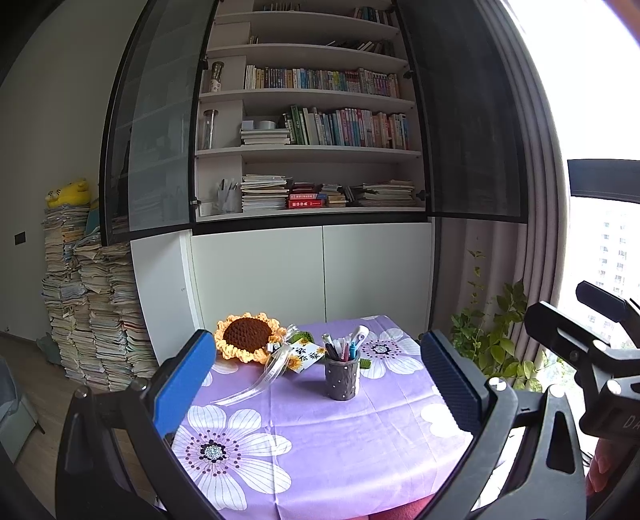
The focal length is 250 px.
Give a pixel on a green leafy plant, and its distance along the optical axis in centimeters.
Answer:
(500,332), 66.6 centimeters

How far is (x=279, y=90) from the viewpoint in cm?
83.2

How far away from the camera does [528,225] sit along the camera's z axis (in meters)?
0.605

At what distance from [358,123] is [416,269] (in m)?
0.747

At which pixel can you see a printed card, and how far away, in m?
(306,355), 0.557 m

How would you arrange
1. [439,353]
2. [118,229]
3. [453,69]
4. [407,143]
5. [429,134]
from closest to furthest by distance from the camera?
[439,353]
[118,229]
[453,69]
[429,134]
[407,143]

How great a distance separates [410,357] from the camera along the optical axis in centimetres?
56.4

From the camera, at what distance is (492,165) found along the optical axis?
2.175 ft

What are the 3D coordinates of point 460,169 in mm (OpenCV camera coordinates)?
(559, -369, 828)

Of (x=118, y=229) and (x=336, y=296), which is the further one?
(x=336, y=296)

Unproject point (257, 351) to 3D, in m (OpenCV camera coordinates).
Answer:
(-0.158, 0.220, 0.562)

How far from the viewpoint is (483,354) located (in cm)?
68.2

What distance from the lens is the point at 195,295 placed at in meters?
0.872

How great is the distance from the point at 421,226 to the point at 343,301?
48.5cm

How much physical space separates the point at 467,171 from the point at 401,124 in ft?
1.581

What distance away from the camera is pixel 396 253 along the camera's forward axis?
40.69 inches

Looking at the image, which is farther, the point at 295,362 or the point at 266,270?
the point at 266,270

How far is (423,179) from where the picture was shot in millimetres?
1028

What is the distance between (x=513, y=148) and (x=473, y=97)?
27.9 cm

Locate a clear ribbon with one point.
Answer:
(274,366)
